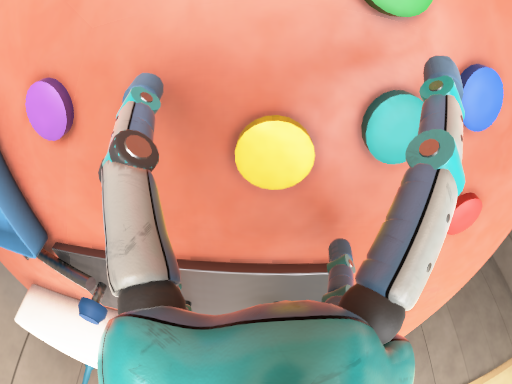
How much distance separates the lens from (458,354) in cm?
96.2

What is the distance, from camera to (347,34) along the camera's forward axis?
94mm

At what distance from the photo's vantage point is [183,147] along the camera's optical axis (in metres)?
0.137

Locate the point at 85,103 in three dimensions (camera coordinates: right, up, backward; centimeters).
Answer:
(-10.6, 5.5, -11.8)

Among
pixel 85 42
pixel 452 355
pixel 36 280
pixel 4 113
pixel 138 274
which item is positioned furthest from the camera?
pixel 452 355

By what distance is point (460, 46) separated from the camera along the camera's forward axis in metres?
0.085

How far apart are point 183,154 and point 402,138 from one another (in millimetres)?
128

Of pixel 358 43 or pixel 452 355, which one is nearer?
pixel 358 43

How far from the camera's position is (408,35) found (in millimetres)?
89

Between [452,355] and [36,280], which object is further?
[452,355]

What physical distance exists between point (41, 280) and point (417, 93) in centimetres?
58.3

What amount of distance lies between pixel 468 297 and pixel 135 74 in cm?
230.5

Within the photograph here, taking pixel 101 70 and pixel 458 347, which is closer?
pixel 101 70

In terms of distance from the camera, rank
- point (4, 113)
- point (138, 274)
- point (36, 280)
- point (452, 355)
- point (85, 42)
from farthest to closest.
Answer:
1. point (452, 355)
2. point (36, 280)
3. point (4, 113)
4. point (85, 42)
5. point (138, 274)

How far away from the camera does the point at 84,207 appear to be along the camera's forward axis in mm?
174

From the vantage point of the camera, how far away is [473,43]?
0.266ft

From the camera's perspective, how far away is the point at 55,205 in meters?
0.176

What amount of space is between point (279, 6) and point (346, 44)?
0.037 metres

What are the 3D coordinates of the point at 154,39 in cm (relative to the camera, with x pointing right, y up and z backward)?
(-5.1, 7.7, -9.8)

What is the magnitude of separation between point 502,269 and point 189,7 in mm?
2745

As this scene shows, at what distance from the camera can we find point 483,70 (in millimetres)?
83

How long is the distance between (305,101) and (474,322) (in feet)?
7.097

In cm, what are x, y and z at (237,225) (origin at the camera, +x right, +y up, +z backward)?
(-1.4, -2.5, -17.7)
